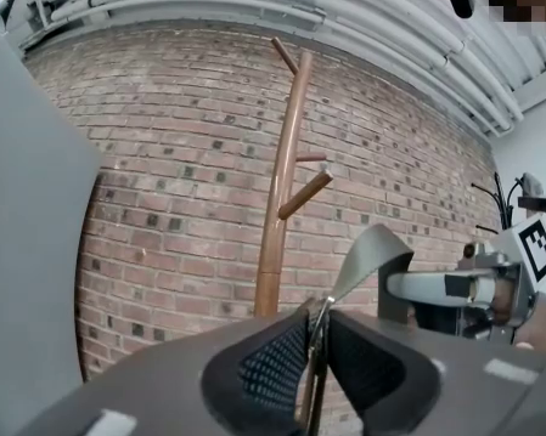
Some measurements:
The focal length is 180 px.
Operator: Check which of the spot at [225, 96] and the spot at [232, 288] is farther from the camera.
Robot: spot at [225, 96]
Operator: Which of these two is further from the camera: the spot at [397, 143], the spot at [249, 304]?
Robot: spot at [397, 143]
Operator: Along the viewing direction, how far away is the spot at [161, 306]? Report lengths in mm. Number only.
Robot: 516
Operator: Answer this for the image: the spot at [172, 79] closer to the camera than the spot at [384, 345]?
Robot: No.
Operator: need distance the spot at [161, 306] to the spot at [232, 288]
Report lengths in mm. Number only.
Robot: 237
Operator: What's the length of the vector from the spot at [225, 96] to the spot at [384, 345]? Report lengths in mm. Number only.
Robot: 870
